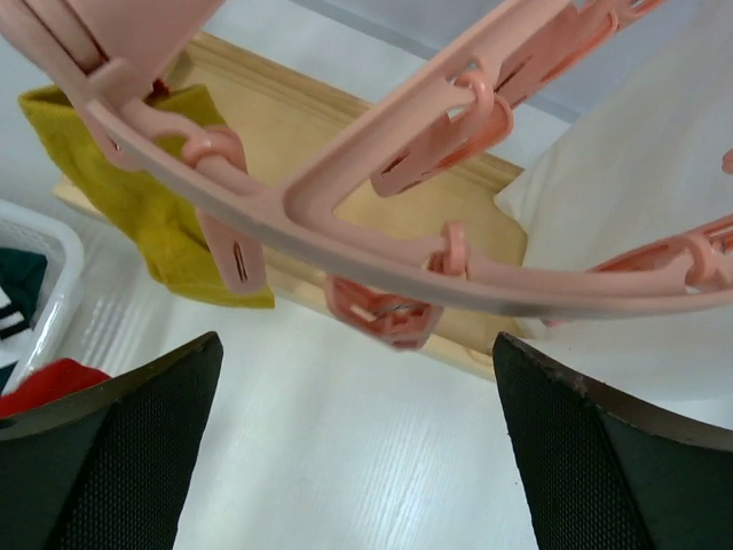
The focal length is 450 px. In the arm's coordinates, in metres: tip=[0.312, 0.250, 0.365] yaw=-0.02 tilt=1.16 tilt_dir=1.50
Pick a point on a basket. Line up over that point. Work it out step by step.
Basket: pixel (26, 229)
Spot straight below the gripper: (318, 388)
Error right in the image ≈ -0.265 m
Error up in the image ≈ 0.129 m
Image right, in the arm's axes = (cos(yaw), sin(yaw)) = (cos(-0.02), sin(-0.02)) = (1.000, -0.020)
Image up, in the arm's axes = (-sin(yaw), cos(yaw)) = (0.020, 1.000)
Move = error right * image right + error up * image up = -0.265 * (1.000, -0.020) + 0.129 * (0.020, 1.000) = (-0.262, 0.134) m
Goal = tip + move = (0.312, 0.250) + (-0.262, 0.134) = (0.050, 0.384) m
Distance to move = sqrt((-0.262)^2 + 0.134^2) = 0.294 m
Lined up before the move (within 0.02 m)? 0.294 >= 0.02, so no
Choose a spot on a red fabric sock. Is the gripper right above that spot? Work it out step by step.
Red fabric sock: pixel (62, 377)
Spot straight below the gripper: (318, 388)
Error right in the image ≈ -0.140 m
Error up in the image ≈ -0.007 m (measured in the arm's xy plane; from this camera angle, the point appears above the landing spot)
Image right, in the arm's axes = (cos(yaw), sin(yaw)) = (cos(-0.02), sin(-0.02)) = (1.000, -0.020)
Image up, in the arm's axes = (-sin(yaw), cos(yaw)) = (0.020, 1.000)
Move = error right * image right + error up * image up = -0.140 * (1.000, -0.020) + (-0.007) * (0.020, 1.000) = (-0.140, -0.004) m
Goal = tip + move = (0.312, 0.250) + (-0.140, -0.004) = (0.172, 0.246) m
Distance to move = sqrt((-0.140)^2 + (-0.004)^2) = 0.140 m
Lined up (within 0.02 m)? 0.140 >= 0.02, so no
